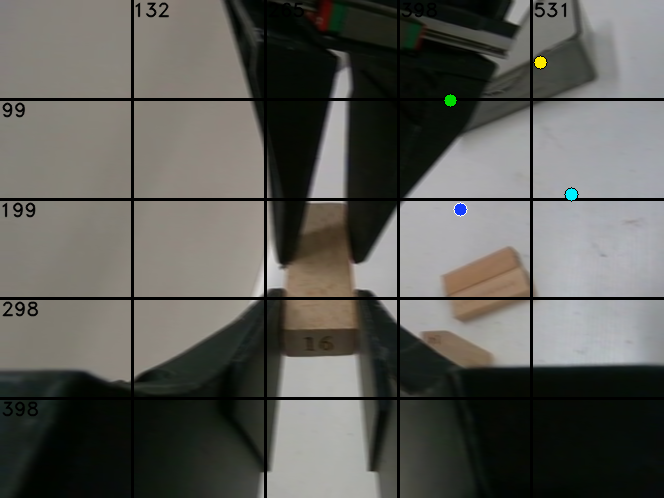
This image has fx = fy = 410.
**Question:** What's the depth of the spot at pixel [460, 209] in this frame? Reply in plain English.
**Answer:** Its depth is about 454 mm.

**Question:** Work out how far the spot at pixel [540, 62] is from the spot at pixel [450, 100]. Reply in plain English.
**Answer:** It's about 332 mm.

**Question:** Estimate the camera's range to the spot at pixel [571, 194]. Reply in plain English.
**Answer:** Roughly 369 mm from the viewpoint.

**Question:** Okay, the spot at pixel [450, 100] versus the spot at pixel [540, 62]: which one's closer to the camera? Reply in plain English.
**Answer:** The spot at pixel [450, 100] is nearer the lens.

